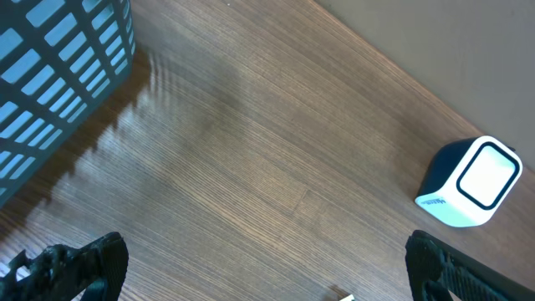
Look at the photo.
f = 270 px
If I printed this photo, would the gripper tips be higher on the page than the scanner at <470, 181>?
no
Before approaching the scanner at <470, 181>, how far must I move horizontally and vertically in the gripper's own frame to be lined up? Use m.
right 0.29 metres, then down 0.13 metres
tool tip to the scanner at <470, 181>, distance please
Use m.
0.40 metres
